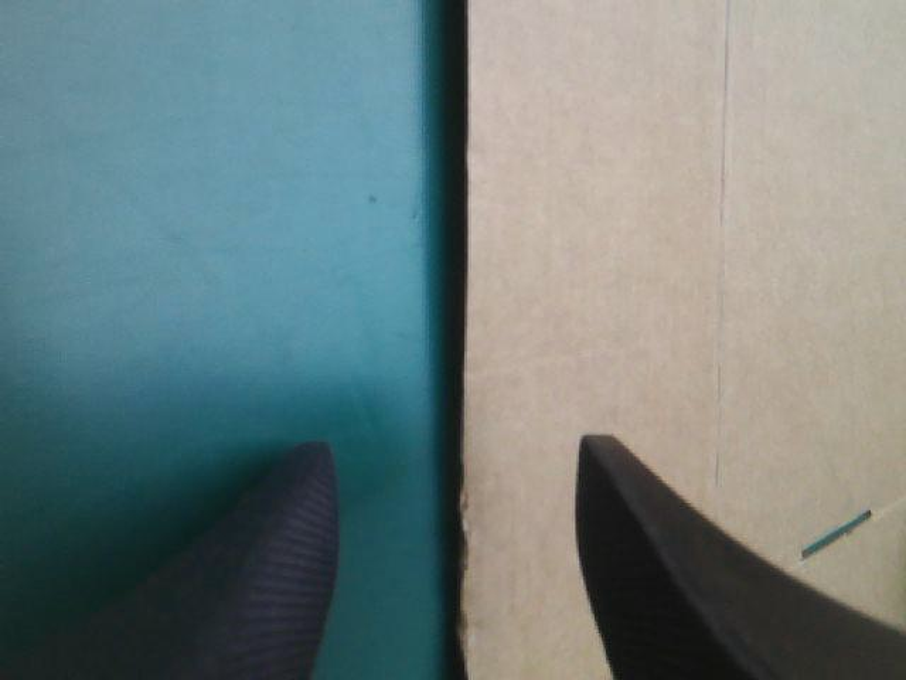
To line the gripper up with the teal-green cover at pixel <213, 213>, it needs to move 4 cm to the left.
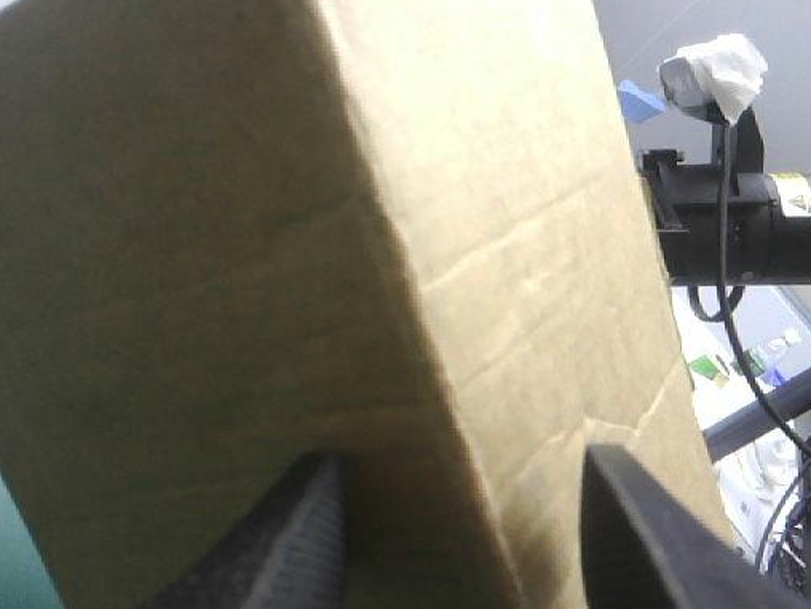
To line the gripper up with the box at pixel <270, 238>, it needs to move 3 cm to the left.
